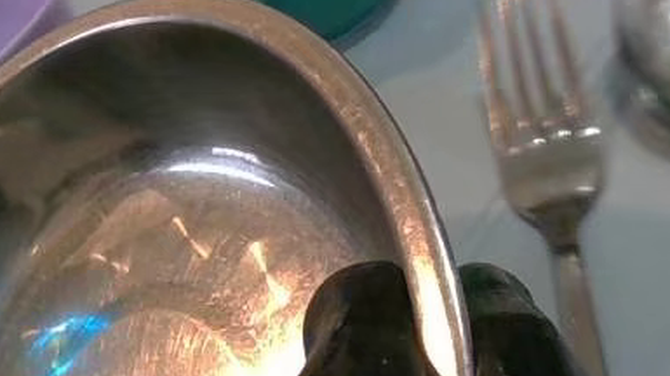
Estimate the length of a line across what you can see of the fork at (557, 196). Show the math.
Physical span ≈ 1.9 cm
Opposite edges: (514, 208), (603, 184)
Apparent span = √((603 − 514)² + (208 − 184)²) = 92 px
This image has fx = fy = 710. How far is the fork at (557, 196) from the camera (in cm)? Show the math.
Distance = focal length × physical span ÷ apparent span = 710 × 1.9 ÷ 92 = 14.7 cm
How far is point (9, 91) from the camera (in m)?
0.141
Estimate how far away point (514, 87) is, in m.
0.169
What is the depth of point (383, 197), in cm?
8.1
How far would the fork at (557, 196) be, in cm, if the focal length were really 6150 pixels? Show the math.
Distance = focal length × physical span ÷ apparent span = 6150 × 1.9 ÷ 92 = 127.0 cm
